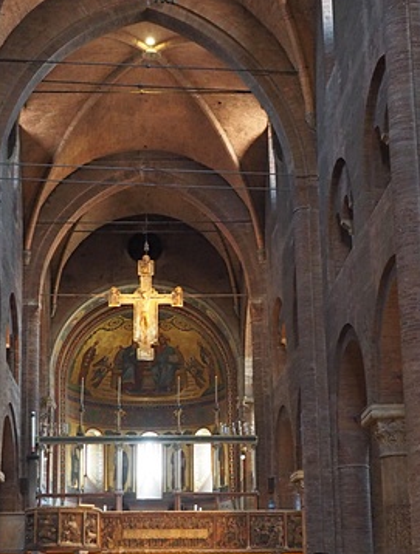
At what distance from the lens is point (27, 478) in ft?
111

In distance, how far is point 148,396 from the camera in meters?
47.3

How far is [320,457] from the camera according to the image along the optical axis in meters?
23.1

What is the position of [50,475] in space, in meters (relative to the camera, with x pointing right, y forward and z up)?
(-5.60, 39.79, -6.98)

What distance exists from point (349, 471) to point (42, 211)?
18.3 meters

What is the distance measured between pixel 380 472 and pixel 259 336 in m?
16.1

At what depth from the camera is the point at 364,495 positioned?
21.4 metres

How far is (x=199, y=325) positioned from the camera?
45.6 m

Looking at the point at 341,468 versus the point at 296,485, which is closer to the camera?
the point at 341,468

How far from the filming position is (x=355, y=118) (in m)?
20.0

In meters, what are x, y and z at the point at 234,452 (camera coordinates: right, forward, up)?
(0.89, 40.70, -6.31)

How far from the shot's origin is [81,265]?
4473 centimetres

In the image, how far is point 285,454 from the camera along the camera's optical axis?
1210 inches

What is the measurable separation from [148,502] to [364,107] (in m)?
27.0

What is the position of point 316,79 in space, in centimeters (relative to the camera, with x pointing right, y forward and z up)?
(230, 2469, 423)

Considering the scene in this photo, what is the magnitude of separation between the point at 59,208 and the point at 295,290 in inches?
477

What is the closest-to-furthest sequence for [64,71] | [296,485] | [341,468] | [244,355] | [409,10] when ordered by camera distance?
[409,10] < [341,468] < [296,485] < [64,71] < [244,355]

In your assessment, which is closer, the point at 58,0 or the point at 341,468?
the point at 341,468

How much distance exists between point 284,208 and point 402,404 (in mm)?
12003

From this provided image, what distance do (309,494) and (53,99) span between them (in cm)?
1518

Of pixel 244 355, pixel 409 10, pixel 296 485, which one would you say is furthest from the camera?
pixel 244 355

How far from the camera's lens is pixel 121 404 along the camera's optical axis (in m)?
46.8

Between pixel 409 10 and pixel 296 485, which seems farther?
pixel 296 485
